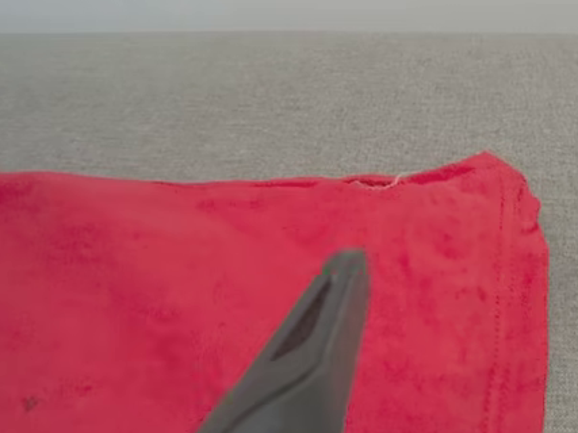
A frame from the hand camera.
What depth does the camera see pixel (x=198, y=129) at in m?

Roughly 0.333m.

how far away is pixel (x=198, y=129) from pixel (x=163, y=426)
(Unit: m)

Roughly 0.156m.

Estimate the depth separation of pixel (x=175, y=271) relative to pixel (x=163, y=426). (Unit: m)

Roughly 0.041m.

Where along the depth axis is pixel (x=473, y=401), counting from the camera in m?

Roughly 0.192m.

So how far away from us is pixel (x=474, y=108) in this picture in m?

Roughly 0.312m.

Could you estimate how far pixel (x=145, y=210) is from the camera in m?

Roughly 0.284m.

